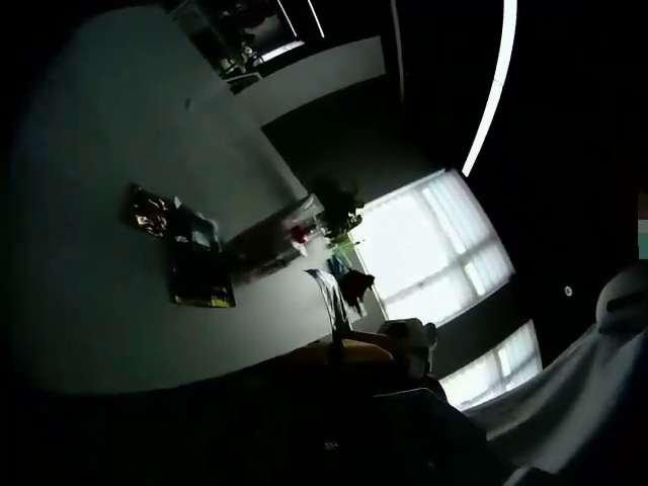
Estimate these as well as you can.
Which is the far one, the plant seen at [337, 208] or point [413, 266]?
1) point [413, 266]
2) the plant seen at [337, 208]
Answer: 1
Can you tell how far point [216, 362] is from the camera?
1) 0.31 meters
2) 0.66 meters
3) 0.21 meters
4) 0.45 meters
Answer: 3
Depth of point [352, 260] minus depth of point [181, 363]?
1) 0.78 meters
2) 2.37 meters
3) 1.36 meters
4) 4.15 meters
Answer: 2
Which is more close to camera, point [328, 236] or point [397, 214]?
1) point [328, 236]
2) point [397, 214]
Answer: 1
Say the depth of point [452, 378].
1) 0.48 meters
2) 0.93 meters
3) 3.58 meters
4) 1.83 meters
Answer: 4
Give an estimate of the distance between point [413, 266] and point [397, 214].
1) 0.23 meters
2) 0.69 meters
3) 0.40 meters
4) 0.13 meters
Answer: 2
